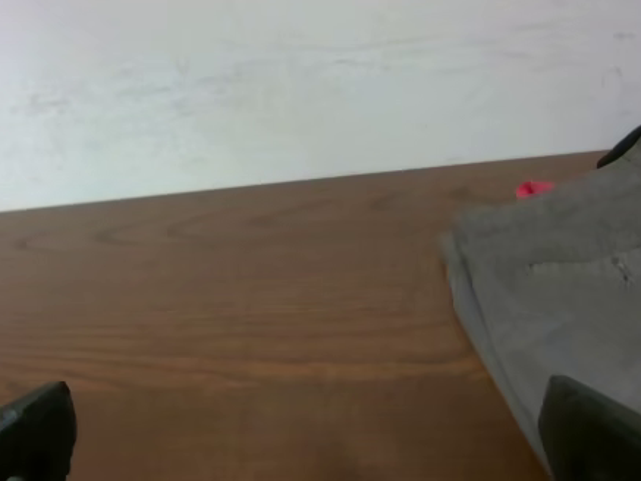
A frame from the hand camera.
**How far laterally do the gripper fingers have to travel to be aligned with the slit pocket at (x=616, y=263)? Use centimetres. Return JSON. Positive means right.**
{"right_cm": 22.6}

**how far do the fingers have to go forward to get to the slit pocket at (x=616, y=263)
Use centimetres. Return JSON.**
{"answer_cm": 23.6}

